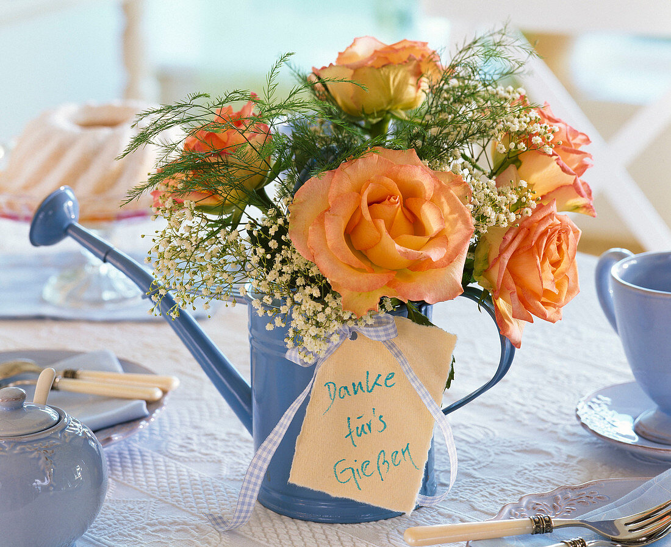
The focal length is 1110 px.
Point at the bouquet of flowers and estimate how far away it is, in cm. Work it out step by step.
Pixel: (371, 192)
Endpoints: (133, 195), (583, 182)
Size in pixels = sqrt((583 - 133)^2 + (195 - 182)^2) = 450 px
Real size ≈ 22.9 cm
Depth = focal length * real size / size in pixels = 1110 * 22.9 / 450 = 56.5 cm
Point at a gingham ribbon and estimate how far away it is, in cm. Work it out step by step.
Pixel: (279, 430)
Endpoints: (207, 514), (412, 369)
Size in pixels = sqrt((412 - 207)^2 + (514 - 369)^2) = 251 px
Real size ≈ 13.1 cm
Depth = focal length * real size / size in pixels = 1110 * 13.1 / 251 = 57.9 cm
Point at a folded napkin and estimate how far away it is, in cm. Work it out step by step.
Pixel: (94, 403)
Endpoints: (52, 366), (143, 417)
Size in pixels = sqrt((143 - 52)^2 + (417 - 366)^2) = 104 px
Real size ≈ 6.4 cm
Depth = focal length * real size / size in pixels = 1110 * 6.4 / 104 = 68.3 cm
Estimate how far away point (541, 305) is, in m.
0.552
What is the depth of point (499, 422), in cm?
70.8
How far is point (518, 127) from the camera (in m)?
0.576
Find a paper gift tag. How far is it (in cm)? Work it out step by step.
Pixel: (373, 418)
Endpoints: (335, 494), (419, 325)
Size in pixels = sqrt((419 - 335)^2 + (494 - 325)^2) = 189 px
Real size ≈ 9.7 cm
Depth = focal length * real size / size in pixels = 1110 * 9.7 / 189 = 57.0 cm
